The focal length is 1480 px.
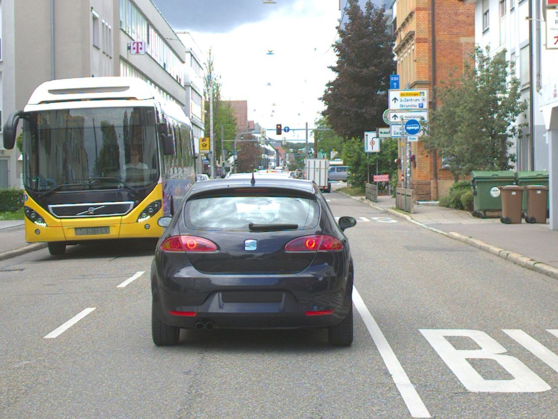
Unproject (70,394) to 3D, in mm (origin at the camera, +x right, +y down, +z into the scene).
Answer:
(-1441, 1266, 10275)

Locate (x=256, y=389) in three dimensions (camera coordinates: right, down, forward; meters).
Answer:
(-0.16, 1.25, 10.38)

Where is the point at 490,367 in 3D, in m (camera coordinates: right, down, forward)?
(1.67, 1.24, 11.71)

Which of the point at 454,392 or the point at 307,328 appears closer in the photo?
the point at 454,392

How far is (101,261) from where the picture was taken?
2592cm

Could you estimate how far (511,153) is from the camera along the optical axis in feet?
155

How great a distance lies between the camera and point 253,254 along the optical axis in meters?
11.9

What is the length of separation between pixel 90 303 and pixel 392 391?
7944mm

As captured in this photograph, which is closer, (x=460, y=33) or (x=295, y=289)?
(x=295, y=289)

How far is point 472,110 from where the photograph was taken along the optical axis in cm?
4717

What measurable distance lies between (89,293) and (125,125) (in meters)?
9.06

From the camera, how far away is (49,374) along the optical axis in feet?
37.7

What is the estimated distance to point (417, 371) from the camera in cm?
1150

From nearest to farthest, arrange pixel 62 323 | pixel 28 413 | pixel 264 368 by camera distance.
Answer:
1. pixel 28 413
2. pixel 264 368
3. pixel 62 323

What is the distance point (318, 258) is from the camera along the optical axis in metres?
11.9

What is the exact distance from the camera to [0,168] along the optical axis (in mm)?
57518

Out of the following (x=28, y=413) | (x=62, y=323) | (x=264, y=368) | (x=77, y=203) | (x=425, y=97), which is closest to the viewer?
(x=28, y=413)

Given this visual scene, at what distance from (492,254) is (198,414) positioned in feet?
59.5

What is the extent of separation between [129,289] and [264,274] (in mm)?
7888

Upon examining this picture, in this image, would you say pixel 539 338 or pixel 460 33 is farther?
pixel 460 33

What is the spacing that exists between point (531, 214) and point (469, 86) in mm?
11850

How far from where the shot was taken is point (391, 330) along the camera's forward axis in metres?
14.2

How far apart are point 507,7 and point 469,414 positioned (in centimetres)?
4636
